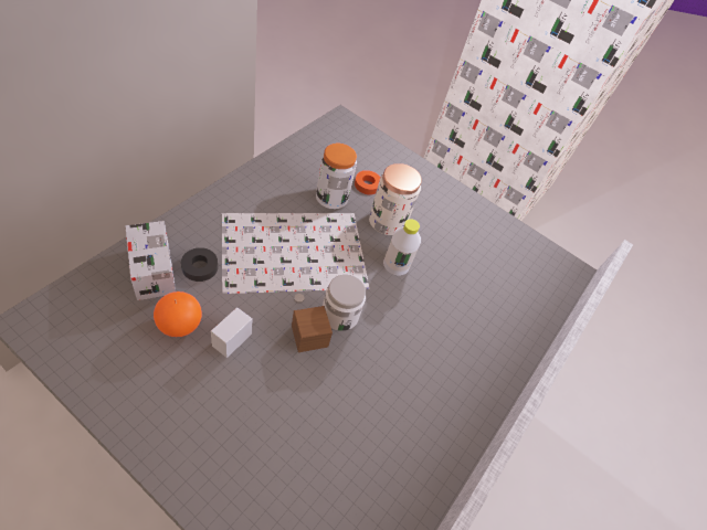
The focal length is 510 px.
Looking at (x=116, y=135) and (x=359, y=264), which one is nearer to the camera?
(x=359, y=264)

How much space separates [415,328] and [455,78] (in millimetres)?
1156

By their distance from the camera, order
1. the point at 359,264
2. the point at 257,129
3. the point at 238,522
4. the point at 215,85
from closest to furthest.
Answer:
1. the point at 238,522
2. the point at 359,264
3. the point at 215,85
4. the point at 257,129

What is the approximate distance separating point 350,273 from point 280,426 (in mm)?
356

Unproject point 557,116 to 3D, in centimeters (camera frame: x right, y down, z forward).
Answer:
(66.7, -48.7, 168.4)

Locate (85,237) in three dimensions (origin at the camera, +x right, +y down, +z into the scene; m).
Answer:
(-0.748, -0.076, 1.436)

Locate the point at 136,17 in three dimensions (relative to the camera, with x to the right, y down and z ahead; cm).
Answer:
(-48.7, -55.6, 115.3)

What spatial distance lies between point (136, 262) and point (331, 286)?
354mm

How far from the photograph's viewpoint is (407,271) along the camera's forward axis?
43.52 inches

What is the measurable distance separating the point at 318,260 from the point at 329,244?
5.1 centimetres

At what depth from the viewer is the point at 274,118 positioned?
7.853 feet

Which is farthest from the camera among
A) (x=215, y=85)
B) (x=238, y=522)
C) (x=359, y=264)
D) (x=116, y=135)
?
(x=215, y=85)

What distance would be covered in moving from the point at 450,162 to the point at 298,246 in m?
1.150

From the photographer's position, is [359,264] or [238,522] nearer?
[238,522]

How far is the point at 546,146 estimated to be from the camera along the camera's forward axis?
176.8 centimetres

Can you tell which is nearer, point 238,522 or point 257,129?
point 238,522

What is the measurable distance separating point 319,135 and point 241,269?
475 millimetres

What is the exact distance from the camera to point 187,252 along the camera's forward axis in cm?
102.4

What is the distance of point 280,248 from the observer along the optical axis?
1.092 metres

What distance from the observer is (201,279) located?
1.007 meters

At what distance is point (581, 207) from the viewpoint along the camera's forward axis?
7.847 feet

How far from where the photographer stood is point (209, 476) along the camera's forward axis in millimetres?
803

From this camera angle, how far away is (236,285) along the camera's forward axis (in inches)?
40.15
